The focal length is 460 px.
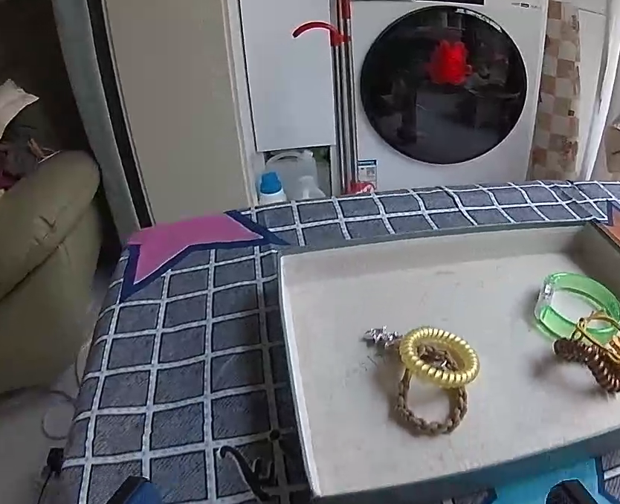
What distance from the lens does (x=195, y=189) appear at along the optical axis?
1092 mm

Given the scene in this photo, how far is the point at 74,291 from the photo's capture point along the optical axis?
86.5cm

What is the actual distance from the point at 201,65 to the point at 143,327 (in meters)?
0.743

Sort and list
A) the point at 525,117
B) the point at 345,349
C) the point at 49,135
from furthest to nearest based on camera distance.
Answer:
1. the point at 525,117
2. the point at 49,135
3. the point at 345,349

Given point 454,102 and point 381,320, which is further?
point 454,102

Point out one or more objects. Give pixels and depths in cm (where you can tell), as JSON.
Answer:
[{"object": "brown spiral tie", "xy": [594, 363]}, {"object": "yellow spiral hair tie", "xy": [439, 359]}, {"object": "shallow grey tray", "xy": [493, 474], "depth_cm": 19.7}, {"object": "brown braided band", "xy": [429, 409]}, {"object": "green bangle", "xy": [576, 302]}, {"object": "black hair clip", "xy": [263, 474], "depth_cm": 23.5}]

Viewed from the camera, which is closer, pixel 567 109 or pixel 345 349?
pixel 345 349

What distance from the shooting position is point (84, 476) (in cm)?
24.2

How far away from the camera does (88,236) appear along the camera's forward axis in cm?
96.3

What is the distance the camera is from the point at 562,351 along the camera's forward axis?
0.274 meters

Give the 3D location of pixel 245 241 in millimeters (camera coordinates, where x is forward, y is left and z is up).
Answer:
(446, 62, 11)

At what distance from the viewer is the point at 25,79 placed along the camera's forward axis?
97.0cm

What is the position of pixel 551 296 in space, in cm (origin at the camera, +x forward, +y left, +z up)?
(32.7, -19.1, -2.9)

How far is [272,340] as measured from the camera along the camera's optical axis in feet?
1.075

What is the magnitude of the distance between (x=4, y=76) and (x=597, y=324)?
4.406 feet

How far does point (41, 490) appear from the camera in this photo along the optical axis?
788 millimetres

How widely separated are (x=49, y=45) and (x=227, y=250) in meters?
0.947

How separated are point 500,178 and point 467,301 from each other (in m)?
1.201
